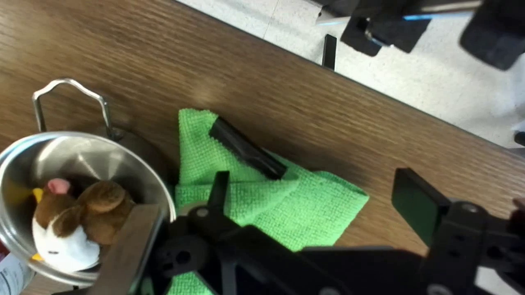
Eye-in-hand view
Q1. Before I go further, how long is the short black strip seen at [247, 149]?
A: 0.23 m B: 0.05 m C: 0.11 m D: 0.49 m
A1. B

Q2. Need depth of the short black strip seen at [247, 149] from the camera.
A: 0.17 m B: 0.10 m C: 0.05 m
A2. A

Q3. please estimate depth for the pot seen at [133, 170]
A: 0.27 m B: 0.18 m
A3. B

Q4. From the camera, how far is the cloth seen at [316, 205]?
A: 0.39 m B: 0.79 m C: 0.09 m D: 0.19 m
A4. D

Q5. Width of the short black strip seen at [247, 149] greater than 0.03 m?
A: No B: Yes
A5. A

